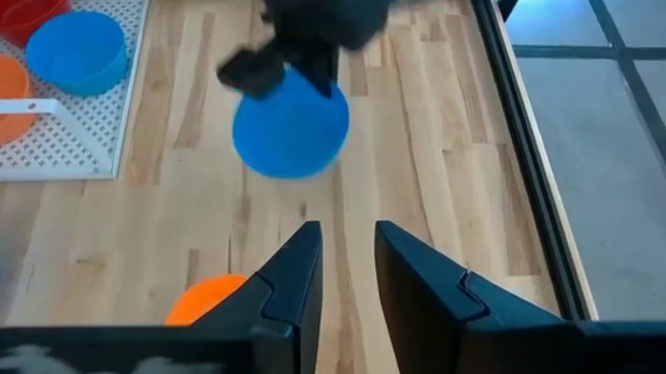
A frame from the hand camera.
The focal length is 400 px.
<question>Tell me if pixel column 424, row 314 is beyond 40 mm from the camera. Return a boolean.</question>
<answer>true</answer>
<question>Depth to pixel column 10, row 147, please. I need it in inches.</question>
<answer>The camera is 18.8 in from pixel column 10, row 147.</answer>
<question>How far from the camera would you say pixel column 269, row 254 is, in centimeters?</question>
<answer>45.3 cm.</answer>
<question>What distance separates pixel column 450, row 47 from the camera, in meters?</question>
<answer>Approximately 0.603 m.</answer>
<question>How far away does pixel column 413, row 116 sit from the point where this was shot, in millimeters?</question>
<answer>I'd estimate 547 mm.</answer>
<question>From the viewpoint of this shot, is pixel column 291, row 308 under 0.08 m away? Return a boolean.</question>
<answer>true</answer>
